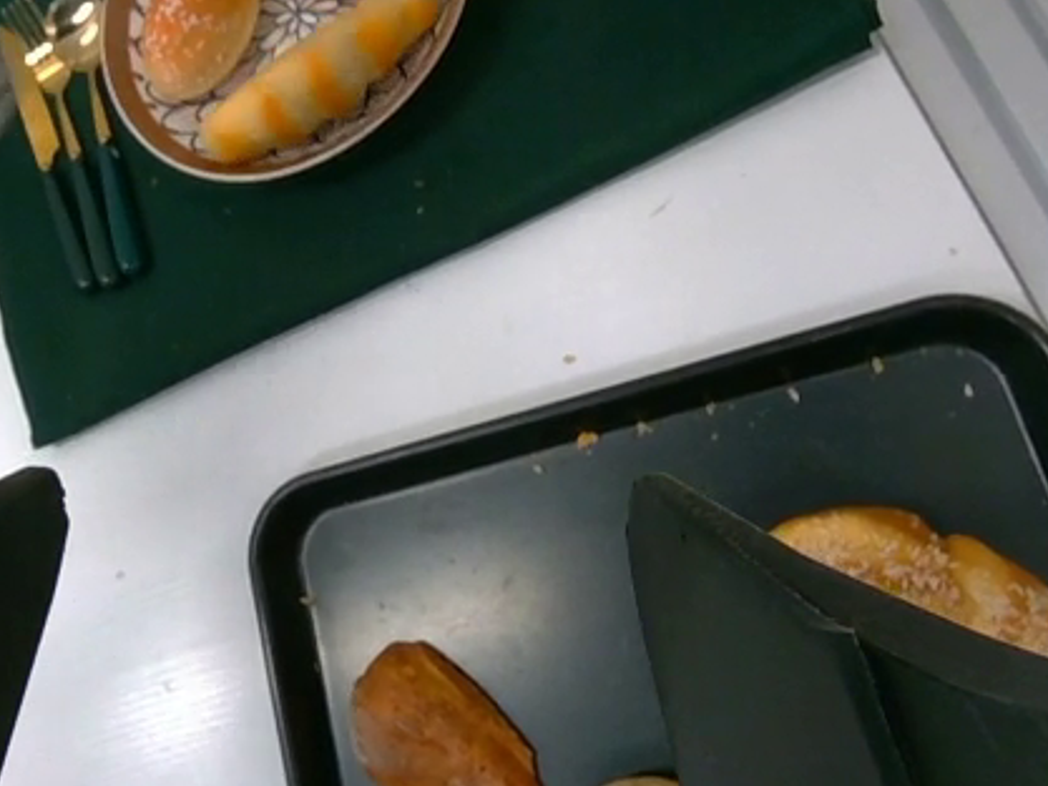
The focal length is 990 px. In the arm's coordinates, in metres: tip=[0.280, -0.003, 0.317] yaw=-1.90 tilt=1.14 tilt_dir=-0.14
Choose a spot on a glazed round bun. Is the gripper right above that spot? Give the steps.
Glazed round bun: at (202, 8)
Where the gripper would land: (635, 561)
Gap right in the picture ≈ -0.189 m
Gap up in the picture ≈ 0.271 m
Picture right, in the arm's axes = (cos(yaw), sin(yaw)) = (cos(-1.90), sin(-1.90)) = (-0.323, -0.946)
Picture up, in the arm's axes = (-sin(yaw), cos(yaw)) = (0.946, -0.323)
Move = gap right × picture right + gap up × picture up = -0.189 × (-0.323, -0.946) + 0.271 × (0.946, -0.323) = (0.317, 0.091) m
New position = tip + move = (0.280, -0.003) + (0.317, 0.091) = (0.597, 0.088) m
Distance to move = √(0.317² + 0.091²) = 0.330 m
Lined up (within 0.02 m)? 0.330 ≥ 0.02, so no
